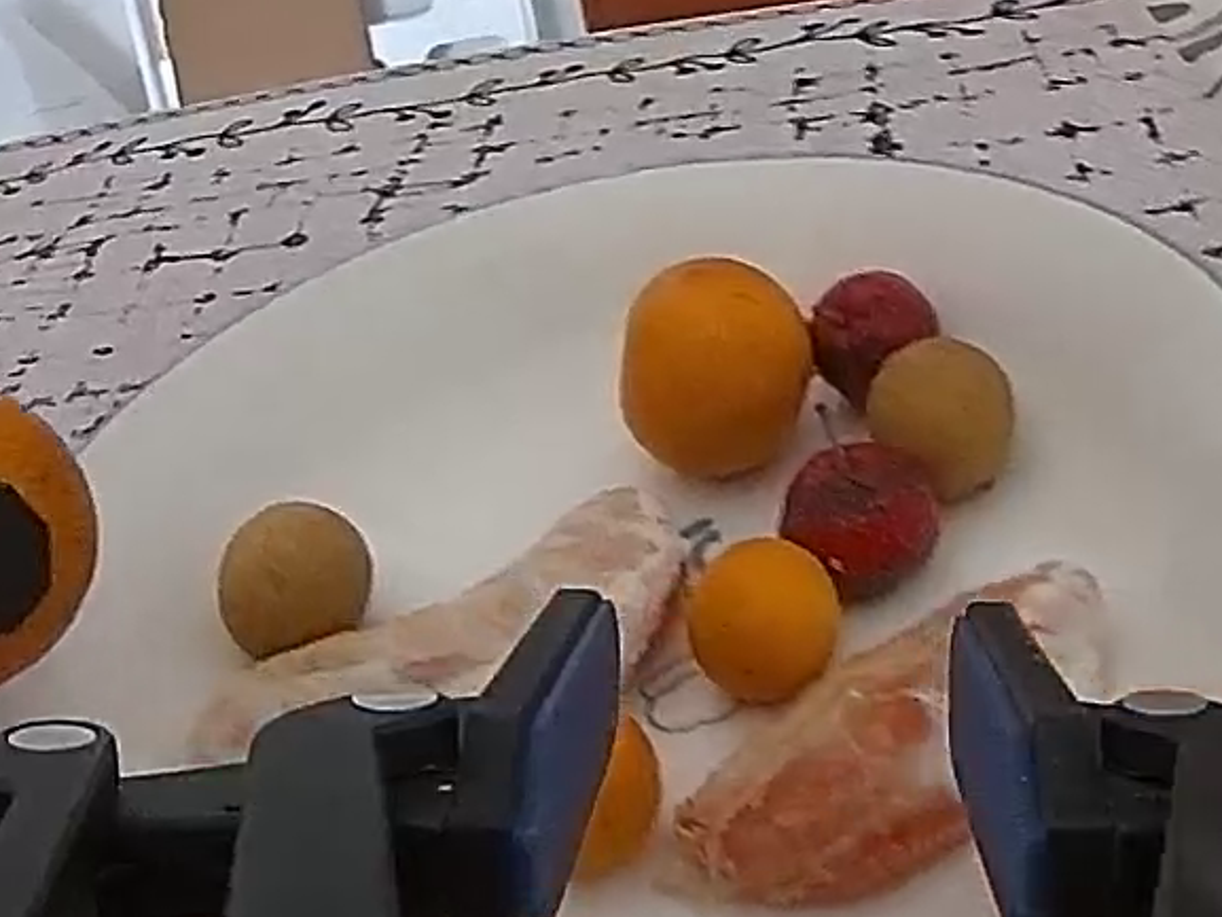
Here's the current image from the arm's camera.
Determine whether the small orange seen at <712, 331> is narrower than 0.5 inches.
No.
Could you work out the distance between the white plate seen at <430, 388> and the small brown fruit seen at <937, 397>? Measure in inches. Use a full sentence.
The direct distance between the white plate seen at <430, 388> and the small brown fruit seen at <937, 397> works out to 4.0 inches.
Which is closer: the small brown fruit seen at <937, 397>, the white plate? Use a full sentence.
Of the small brown fruit seen at <937, 397> and the white plate, the camera is closer to the small brown fruit.
